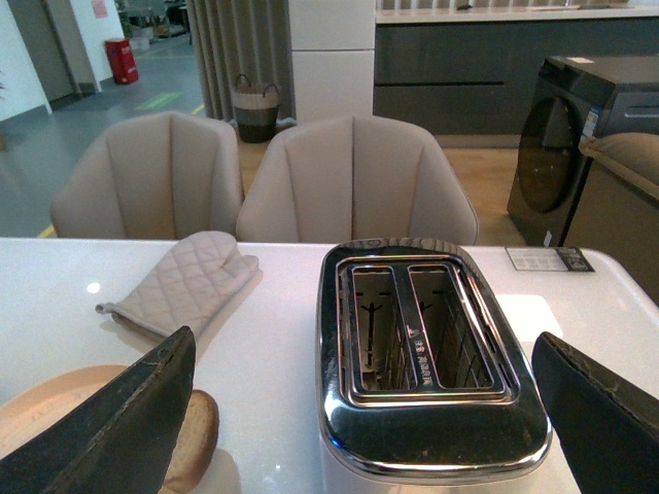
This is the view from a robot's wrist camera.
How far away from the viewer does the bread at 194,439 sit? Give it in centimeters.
About 37.3 cm.
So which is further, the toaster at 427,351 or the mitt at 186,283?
The mitt.
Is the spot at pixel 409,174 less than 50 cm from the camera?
No.
